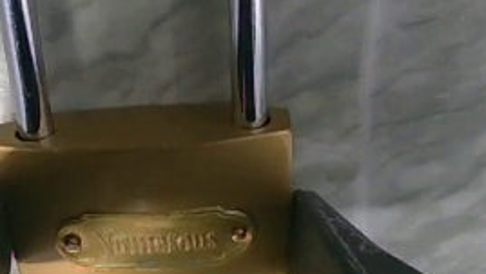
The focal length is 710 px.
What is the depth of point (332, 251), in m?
0.11
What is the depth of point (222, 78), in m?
0.14
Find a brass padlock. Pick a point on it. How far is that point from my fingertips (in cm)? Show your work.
Where the fingertips would meet: pixel (158, 201), depth: about 14.9 cm
Brass padlock: pixel (149, 211), depth: about 13.7 cm
Ahead = object depth - fingertip depth = 13.7 - 14.9 = -1.2 cm
Right of the fingertips: about -0.1 cm
Down from the fingertips: about 0.0 cm
Straight-line distance = sqrt(ahead^2 + right^2 + down^2) = sqrt((-1.2)^2 + (-0.1)^2 + 0.0^2) = 1.2 cm
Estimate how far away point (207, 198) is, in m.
0.14
